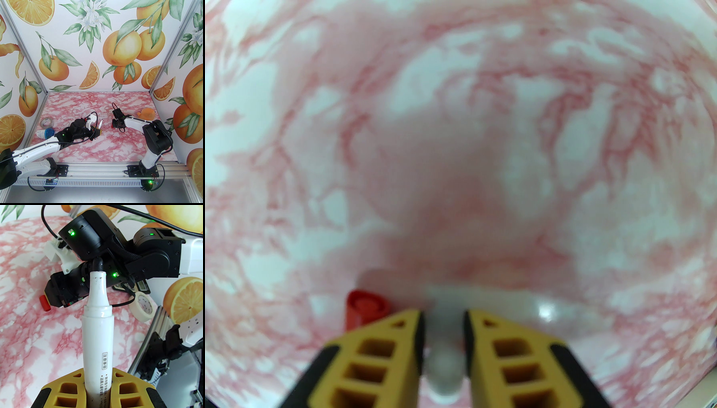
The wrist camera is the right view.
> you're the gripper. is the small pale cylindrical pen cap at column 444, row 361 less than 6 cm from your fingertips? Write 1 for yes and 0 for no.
1
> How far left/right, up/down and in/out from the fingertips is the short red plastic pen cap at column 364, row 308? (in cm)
3.2 cm to the left, 0.6 cm up and 0.1 cm forward
